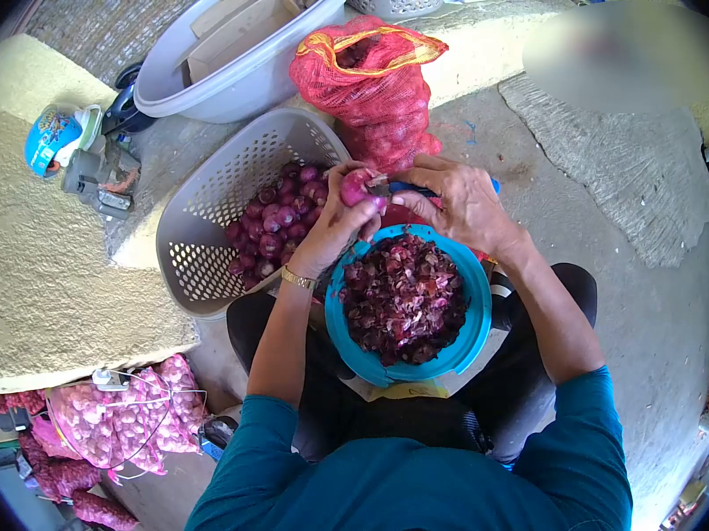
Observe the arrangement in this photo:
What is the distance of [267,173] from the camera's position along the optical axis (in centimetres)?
64.7

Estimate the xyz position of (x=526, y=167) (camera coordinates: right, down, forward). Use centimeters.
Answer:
(58.4, -33.5, 75.5)

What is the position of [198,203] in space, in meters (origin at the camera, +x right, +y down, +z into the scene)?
(-0.378, -0.149, 0.576)

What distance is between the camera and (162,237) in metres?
0.505

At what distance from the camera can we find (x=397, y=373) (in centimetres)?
65.3

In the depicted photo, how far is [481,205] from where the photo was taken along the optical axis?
9.55 inches

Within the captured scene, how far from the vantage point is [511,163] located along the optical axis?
0.762m

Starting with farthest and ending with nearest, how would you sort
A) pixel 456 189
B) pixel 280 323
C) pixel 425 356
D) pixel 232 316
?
pixel 425 356, pixel 232 316, pixel 280 323, pixel 456 189

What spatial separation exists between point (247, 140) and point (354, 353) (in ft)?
1.842

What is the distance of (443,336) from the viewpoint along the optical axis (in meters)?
0.693

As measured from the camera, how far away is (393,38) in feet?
1.140

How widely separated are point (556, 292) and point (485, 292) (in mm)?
377

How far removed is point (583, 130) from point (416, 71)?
805 mm

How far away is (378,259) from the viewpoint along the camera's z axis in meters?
0.670

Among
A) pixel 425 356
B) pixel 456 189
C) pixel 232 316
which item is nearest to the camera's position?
pixel 456 189

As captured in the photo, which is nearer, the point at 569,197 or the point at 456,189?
the point at 456,189

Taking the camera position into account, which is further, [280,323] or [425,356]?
[425,356]

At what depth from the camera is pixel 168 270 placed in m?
0.490

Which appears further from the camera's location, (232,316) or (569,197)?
(569,197)

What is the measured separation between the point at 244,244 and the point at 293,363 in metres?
0.504

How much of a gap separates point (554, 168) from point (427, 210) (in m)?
0.823

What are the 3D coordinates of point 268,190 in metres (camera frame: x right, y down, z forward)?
(-0.226, -0.199, 0.679)

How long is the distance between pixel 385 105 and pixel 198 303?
0.556 m
